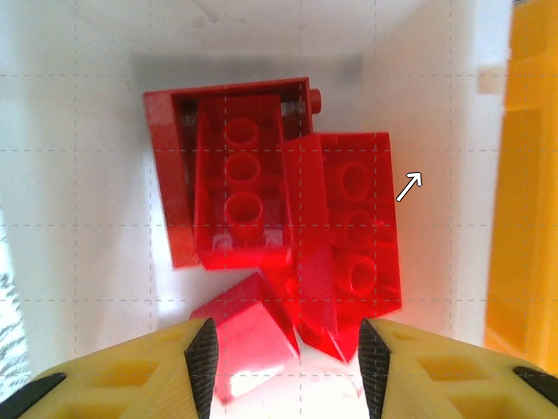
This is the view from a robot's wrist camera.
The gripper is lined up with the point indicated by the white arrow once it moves 39 mm right and 37 mm up.
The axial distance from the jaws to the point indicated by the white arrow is 26 mm.
